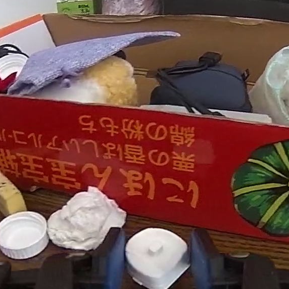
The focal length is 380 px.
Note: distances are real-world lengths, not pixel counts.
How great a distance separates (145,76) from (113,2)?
0.278 meters

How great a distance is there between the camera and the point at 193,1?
55.5 cm

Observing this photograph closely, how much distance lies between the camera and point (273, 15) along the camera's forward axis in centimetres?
51.5

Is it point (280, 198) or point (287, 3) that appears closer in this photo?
point (280, 198)

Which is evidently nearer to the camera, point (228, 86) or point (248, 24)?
point (228, 86)

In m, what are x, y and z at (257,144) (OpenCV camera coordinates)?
(0.050, 0.000, 0.161)

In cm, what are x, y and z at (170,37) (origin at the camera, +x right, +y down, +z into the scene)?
(2.1, -8.8, 30.1)

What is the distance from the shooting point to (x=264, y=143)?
0.160 metres

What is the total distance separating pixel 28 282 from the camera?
0.283ft

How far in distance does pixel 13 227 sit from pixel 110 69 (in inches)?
5.29

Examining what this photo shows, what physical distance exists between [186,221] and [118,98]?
4.33 inches

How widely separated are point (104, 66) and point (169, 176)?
0.119 m

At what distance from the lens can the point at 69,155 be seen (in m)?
0.203

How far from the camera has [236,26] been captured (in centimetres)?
35.3

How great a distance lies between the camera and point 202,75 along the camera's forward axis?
0.285m

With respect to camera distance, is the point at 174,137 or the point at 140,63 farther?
the point at 140,63

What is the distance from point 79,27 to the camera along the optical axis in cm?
41.3
